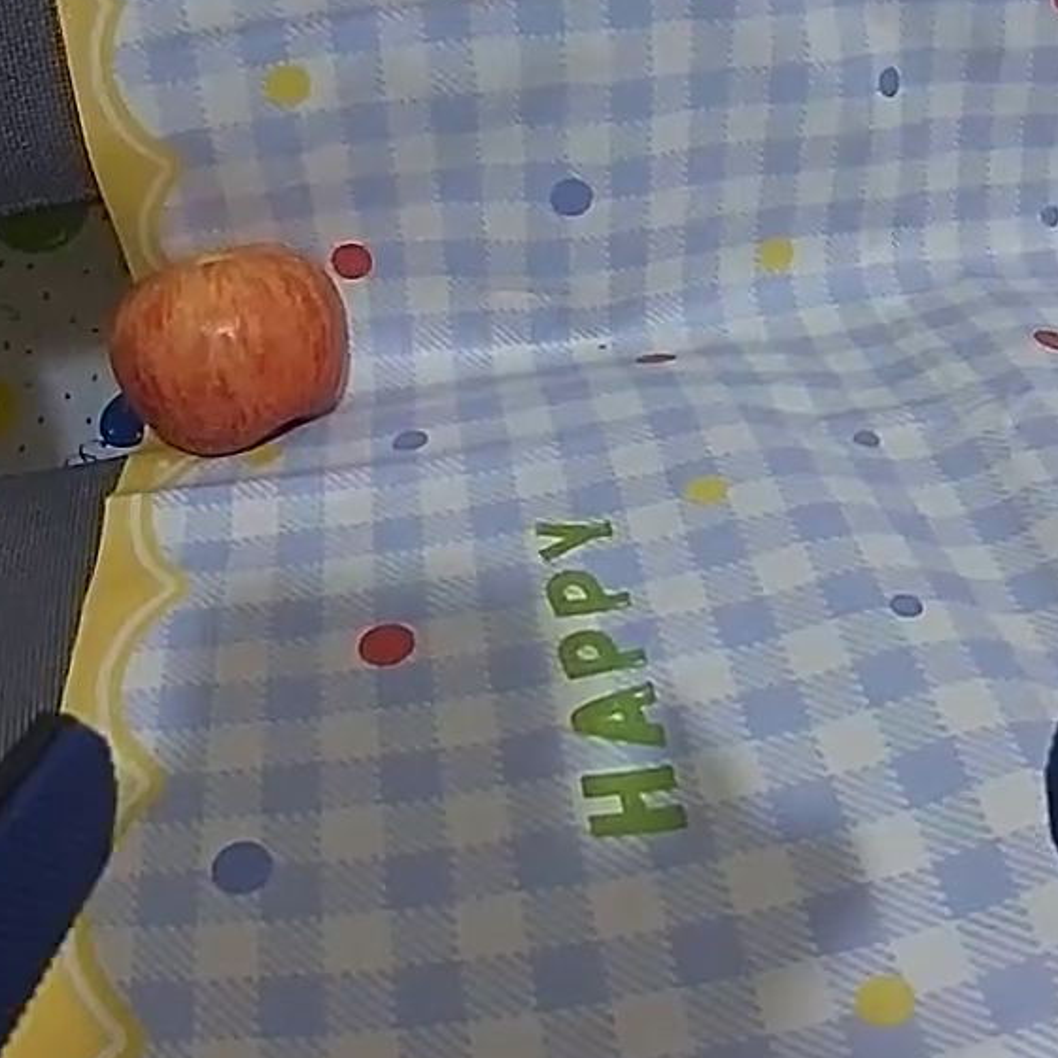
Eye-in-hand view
I need to know whether the red apple @ [229, 344] is too wide for fingers that open to 3 centimetres. Is it?
=> yep
With the gripper camera fixed, should the red apple @ [229, 344] be shifted right or left to centre it horizontally?
=> right
